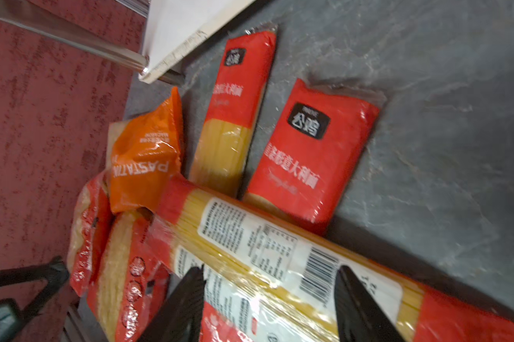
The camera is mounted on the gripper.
- What is the forward (approach-axis) distance from the jaw tips to the red spaghetti bag near 324,125?
- 12.8 centimetres
- so is the red spaghetti bag near 324,125 left of the tool tip or what
Write 1 for yes and 0 for no.
- 0
- Report the distance the orange bag near 149,146 lies ahead of the fingertips along the gripper's heading.
- 27.3 centimetres
